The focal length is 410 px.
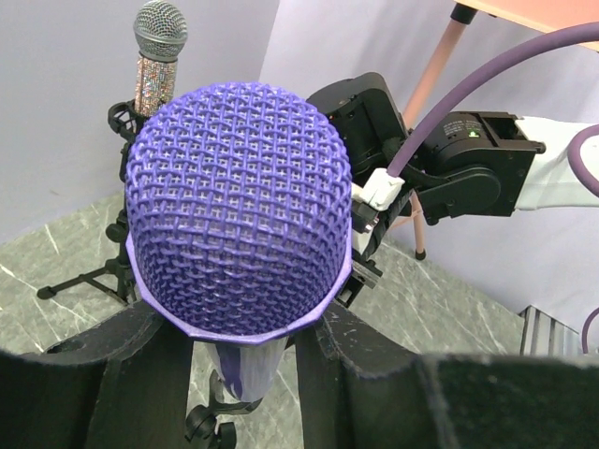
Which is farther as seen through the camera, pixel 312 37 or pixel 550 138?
pixel 312 37

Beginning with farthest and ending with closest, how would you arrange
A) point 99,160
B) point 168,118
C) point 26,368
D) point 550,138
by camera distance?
point 99,160
point 550,138
point 168,118
point 26,368

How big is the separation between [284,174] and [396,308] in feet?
2.172

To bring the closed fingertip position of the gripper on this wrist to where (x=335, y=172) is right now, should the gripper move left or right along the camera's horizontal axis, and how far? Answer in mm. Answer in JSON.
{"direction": "right", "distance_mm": 25}

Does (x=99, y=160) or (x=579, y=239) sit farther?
(x=579, y=239)

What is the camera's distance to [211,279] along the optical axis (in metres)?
0.071

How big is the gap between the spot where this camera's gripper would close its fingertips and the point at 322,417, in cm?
7.9

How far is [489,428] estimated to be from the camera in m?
0.032

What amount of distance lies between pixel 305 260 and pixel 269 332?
2.0 cm

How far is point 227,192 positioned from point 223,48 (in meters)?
0.747

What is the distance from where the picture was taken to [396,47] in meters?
0.740

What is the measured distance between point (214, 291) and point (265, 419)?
46.3 cm

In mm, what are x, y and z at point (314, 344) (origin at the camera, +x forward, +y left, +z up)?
(87, -3, -26)

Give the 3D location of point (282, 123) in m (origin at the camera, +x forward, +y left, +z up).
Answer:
(0.076, 0.003, 0.019)

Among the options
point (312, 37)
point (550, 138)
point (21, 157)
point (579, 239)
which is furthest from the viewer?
point (312, 37)

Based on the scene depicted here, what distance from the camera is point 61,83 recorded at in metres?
0.499

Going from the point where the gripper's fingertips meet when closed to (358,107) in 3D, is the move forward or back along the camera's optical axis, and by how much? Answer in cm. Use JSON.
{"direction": "forward", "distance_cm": 14.1}

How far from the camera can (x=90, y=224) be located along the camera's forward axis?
2.004 feet

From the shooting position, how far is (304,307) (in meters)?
0.084

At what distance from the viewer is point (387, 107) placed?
0.292 metres

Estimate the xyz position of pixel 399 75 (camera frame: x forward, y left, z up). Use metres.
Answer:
(0.760, -0.181, 0.274)

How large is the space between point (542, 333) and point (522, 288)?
89 mm

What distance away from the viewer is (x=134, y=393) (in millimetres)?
65

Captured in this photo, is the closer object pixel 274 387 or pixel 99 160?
pixel 274 387

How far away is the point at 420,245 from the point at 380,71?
0.336m

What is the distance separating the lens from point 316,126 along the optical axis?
0.079 metres

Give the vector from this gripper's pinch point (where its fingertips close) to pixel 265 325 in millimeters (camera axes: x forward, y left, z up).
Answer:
(-67, -12, -2)
